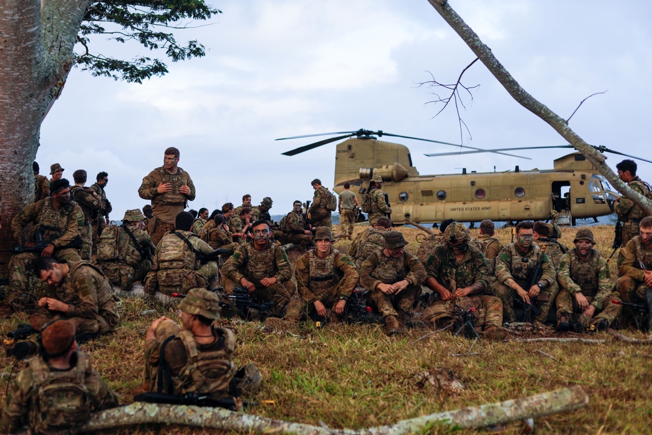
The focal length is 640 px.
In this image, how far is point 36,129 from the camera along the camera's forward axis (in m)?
9.63

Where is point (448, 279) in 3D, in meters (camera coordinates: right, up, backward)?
(1.80, -0.91, -9.28)

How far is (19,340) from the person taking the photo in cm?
750

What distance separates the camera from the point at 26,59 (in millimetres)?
9086

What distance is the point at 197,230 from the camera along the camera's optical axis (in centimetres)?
1424

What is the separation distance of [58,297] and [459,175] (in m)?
21.4

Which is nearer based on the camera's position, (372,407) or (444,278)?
(372,407)

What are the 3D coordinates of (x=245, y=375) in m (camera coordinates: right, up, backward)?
(-0.75, -1.48, -5.95)

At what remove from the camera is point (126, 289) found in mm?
10320

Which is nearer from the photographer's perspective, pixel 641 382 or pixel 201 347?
pixel 201 347

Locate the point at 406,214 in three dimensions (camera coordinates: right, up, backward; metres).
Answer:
(3.36, 0.11, -26.48)

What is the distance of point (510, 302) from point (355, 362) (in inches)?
129

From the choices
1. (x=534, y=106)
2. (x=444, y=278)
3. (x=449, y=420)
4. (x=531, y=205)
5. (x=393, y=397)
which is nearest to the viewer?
(x=449, y=420)

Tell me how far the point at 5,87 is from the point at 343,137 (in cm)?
1234

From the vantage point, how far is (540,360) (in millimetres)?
7082

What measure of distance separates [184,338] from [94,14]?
1102 cm

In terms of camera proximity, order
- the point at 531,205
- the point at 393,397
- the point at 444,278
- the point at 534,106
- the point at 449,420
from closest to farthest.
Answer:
1. the point at 449,420
2. the point at 393,397
3. the point at 534,106
4. the point at 444,278
5. the point at 531,205

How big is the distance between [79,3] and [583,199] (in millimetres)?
19691

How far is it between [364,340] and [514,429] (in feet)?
9.39

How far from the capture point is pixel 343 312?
870 centimetres

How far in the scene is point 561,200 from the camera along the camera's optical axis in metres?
25.0

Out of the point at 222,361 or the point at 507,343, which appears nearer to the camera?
the point at 222,361

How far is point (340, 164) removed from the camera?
2764cm
